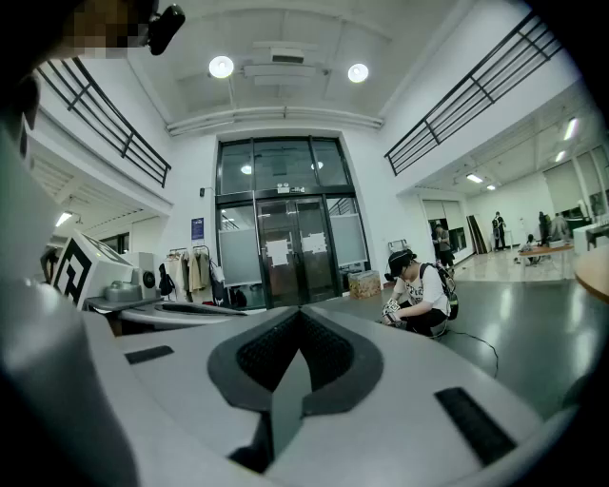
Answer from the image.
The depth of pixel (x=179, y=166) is 110.3 in.
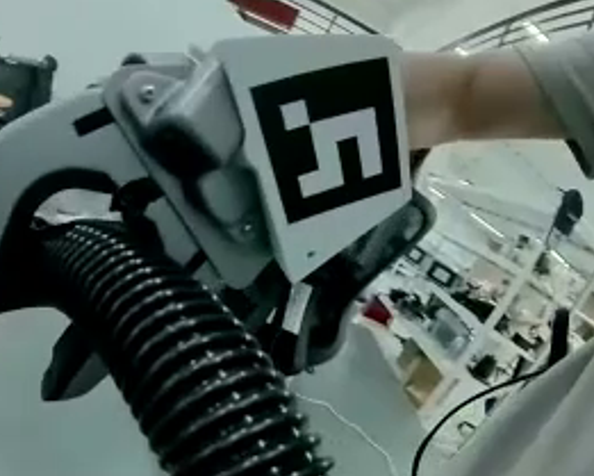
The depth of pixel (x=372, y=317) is 161.8 in.
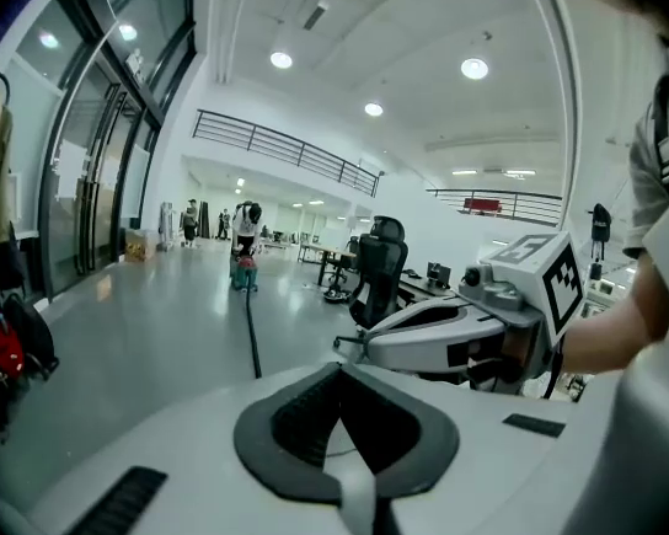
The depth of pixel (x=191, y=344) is 46.9 in.
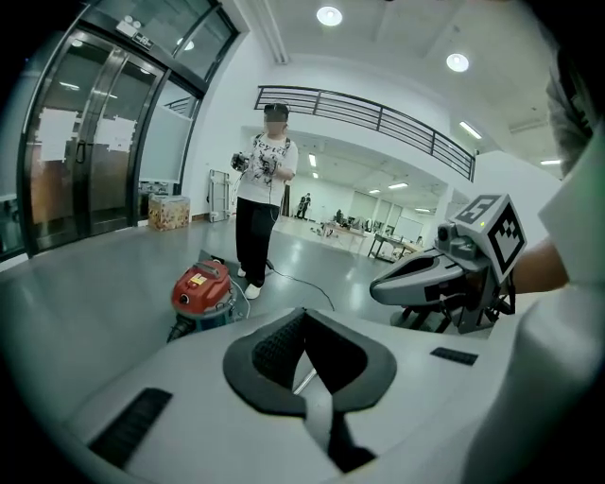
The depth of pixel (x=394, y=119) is 99.4 in.
